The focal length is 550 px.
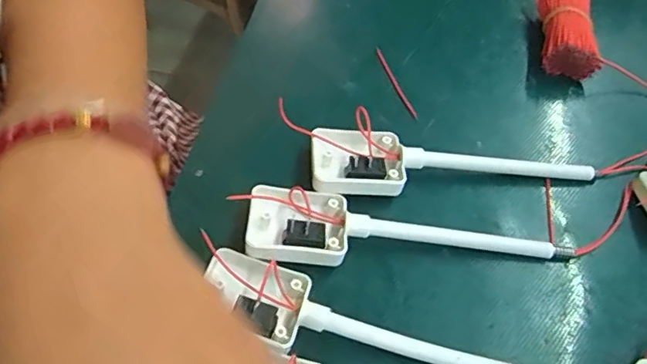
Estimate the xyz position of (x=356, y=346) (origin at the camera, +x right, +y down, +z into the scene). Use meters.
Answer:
(0.014, 0.073, 0.242)

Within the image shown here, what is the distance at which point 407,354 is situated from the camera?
240 mm

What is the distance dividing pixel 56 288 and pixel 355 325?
0.132 m

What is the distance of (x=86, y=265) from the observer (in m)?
0.158

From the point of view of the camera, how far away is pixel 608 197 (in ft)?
0.970

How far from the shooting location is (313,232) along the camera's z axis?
0.260 meters

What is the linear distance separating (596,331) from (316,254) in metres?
0.137

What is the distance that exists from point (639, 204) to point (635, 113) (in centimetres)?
7.2

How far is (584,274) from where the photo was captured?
10.81 inches

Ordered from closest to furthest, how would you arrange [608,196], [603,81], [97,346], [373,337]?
[97,346], [373,337], [608,196], [603,81]

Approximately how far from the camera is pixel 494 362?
0.798 ft

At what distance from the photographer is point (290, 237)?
0.254 metres

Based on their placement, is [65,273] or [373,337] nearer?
[65,273]

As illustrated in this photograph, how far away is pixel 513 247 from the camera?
0.898 feet

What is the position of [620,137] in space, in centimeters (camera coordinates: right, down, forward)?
(17.2, -2.6, 31.8)

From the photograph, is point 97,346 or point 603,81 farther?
point 603,81

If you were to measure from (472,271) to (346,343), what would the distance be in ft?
0.248

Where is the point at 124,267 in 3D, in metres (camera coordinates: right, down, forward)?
(-0.059, 0.026, 0.163)

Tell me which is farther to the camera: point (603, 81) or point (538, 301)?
point (603, 81)

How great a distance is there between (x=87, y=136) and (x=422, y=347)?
162 millimetres

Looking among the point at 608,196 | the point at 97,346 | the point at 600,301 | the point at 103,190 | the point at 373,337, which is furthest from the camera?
the point at 608,196

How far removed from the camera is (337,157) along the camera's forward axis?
29.0cm

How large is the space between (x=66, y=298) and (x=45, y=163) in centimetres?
4.6
